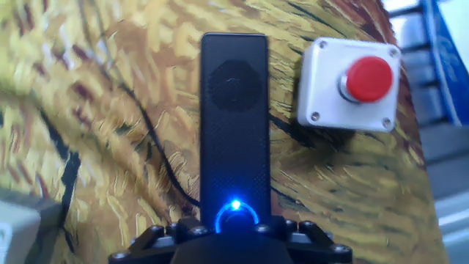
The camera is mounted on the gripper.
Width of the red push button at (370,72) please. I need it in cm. Approx. 3.1 centimetres
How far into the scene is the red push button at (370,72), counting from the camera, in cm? Approx. 23.1 centimetres
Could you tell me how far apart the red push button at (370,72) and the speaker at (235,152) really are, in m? Approx. 0.118 metres
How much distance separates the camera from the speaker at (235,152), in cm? Approx. 27.1 centimetres
